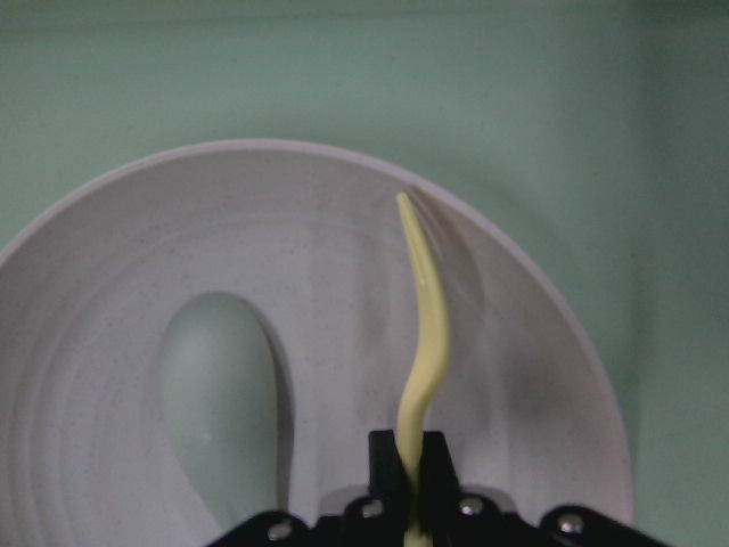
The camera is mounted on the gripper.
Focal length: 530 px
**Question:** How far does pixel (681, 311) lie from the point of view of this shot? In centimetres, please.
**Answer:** About 16.2 cm from the camera.

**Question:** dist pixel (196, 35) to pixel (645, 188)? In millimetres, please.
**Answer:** About 149 mm, straight-line.

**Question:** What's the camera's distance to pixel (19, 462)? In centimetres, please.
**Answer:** 16.8 cm, roughly.

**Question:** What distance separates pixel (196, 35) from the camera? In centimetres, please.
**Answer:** Its depth is about 16.9 cm.

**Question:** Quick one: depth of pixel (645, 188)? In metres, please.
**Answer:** It's roughly 0.162 m from the lens.

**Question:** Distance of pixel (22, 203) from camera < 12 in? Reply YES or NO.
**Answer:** YES

